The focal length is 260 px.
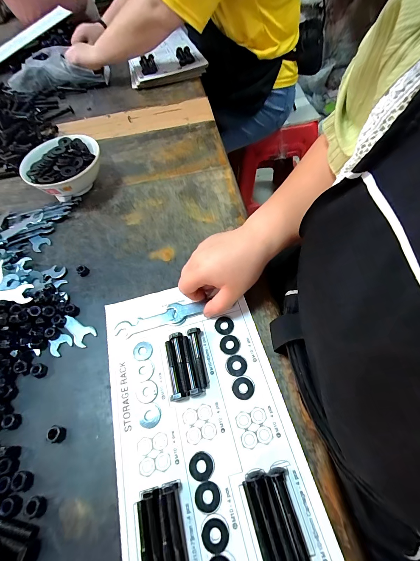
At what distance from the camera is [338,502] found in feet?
0.79

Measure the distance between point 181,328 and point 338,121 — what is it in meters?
0.28

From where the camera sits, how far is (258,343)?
12.65 inches

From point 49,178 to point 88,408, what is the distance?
0.38m

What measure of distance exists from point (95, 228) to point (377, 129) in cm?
42.1

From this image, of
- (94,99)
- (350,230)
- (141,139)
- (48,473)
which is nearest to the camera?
(350,230)

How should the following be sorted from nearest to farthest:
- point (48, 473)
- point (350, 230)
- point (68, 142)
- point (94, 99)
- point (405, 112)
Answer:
point (405, 112), point (350, 230), point (48, 473), point (68, 142), point (94, 99)

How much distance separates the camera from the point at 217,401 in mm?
294

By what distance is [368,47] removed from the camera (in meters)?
0.18

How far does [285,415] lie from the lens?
281 millimetres

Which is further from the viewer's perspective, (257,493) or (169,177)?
(169,177)

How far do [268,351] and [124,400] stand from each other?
0.600 feet

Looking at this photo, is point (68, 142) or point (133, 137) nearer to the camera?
point (68, 142)

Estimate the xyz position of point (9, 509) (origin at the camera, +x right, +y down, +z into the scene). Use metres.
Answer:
(-0.200, 0.229, 0.257)

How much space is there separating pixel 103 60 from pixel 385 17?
0.79 meters

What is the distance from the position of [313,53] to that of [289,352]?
992 mm

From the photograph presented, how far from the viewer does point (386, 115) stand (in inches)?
6.31

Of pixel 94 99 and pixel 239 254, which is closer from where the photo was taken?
pixel 239 254

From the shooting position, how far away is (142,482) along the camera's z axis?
0.26 m

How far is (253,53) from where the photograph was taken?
707 millimetres

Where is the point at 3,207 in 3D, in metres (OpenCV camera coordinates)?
(-0.397, -0.141, 0.493)

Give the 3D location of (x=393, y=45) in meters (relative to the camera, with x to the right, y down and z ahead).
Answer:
(0.106, -0.136, 0.149)

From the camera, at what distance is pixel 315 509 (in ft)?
0.79
